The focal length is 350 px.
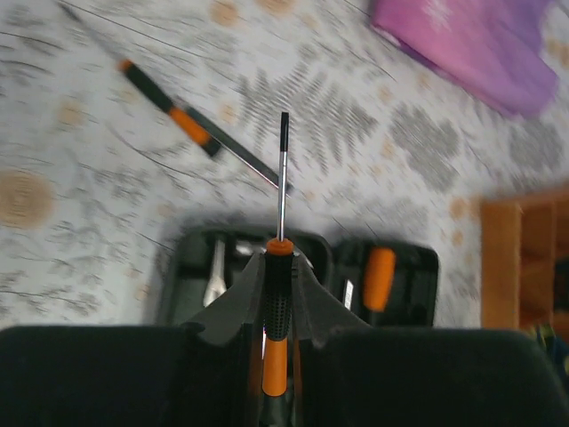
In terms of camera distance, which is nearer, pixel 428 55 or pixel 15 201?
pixel 15 201

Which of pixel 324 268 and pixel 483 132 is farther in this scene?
pixel 483 132

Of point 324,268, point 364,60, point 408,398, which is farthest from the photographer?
point 364,60

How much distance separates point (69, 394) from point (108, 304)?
26.2 centimetres

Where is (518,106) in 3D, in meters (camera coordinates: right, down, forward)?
(0.293, -0.142, 0.432)

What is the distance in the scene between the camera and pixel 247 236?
28.1cm

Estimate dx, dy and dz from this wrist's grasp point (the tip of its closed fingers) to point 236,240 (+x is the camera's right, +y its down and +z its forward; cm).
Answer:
(-3.6, -0.1, 13.0)

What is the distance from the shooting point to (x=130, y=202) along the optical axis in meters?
0.260

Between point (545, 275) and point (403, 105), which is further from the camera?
point (545, 275)

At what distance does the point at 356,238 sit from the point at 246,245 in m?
0.136

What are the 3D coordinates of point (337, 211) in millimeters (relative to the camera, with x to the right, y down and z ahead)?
(51, -7, 351)

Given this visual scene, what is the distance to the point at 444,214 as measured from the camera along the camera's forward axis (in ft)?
1.408

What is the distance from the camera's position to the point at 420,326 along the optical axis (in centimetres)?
38.6

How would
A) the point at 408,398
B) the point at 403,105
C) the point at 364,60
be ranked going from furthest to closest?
the point at 403,105, the point at 364,60, the point at 408,398

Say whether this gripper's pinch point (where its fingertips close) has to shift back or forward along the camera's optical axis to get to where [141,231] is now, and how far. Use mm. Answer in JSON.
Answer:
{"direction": "forward", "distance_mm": 117}

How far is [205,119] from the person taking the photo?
0.278 m

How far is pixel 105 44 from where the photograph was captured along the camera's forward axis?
243 mm

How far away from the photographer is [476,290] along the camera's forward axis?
0.474m

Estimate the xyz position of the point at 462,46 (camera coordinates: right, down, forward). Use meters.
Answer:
(0.193, -0.189, 0.375)

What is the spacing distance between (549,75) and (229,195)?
43.6 cm

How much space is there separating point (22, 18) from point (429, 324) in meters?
0.443

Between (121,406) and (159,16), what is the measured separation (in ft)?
0.970

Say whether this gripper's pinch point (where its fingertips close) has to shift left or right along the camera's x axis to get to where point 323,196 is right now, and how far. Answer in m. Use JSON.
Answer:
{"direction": "right", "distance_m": 0.040}

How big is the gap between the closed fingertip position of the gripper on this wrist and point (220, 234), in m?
0.136

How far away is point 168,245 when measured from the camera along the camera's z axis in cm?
27.7

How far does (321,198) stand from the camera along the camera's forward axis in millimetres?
341
